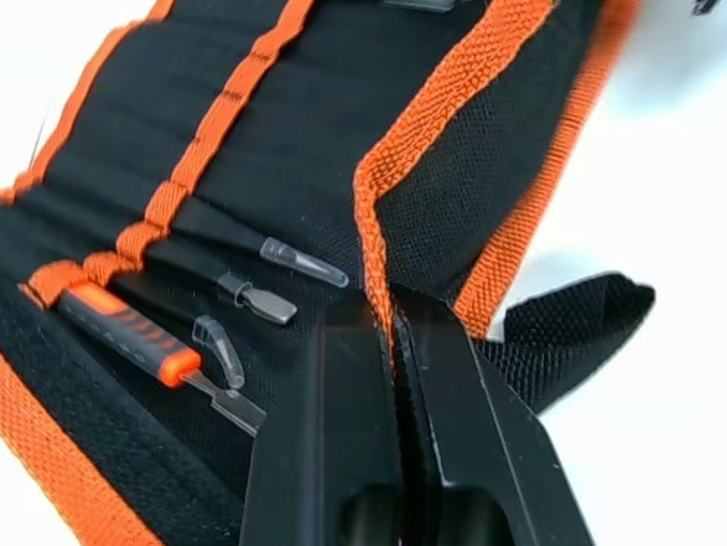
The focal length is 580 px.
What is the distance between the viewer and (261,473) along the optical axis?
6.1 cm

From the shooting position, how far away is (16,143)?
213mm

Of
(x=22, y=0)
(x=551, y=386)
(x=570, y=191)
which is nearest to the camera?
(x=551, y=386)

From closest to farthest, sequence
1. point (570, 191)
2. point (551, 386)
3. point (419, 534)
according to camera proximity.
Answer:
point (419, 534), point (551, 386), point (570, 191)

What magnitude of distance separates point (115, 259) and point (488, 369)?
0.402 feet

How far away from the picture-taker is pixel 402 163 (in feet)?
0.32

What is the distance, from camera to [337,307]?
0.280 ft

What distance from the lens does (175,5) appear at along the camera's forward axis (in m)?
0.22

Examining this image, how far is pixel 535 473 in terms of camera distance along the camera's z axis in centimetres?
6.2

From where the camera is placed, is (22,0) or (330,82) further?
(22,0)

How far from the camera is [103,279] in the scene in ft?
0.49

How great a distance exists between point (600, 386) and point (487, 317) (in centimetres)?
2.6

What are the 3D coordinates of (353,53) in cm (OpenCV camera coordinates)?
(-0.3, -6.8, 17.6)

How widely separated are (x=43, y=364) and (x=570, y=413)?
10.8 centimetres

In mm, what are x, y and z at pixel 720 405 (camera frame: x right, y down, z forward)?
(67, 25, 114)

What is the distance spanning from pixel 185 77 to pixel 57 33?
0.09 meters

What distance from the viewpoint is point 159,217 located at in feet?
0.54

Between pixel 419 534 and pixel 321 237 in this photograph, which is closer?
pixel 419 534

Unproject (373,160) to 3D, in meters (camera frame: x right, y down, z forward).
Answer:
(0.001, -0.018, 0.093)

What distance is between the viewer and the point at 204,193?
0.547 ft

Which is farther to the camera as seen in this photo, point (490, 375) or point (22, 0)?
point (22, 0)

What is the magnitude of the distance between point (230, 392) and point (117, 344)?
0.03 meters

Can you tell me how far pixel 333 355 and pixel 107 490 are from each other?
0.176ft
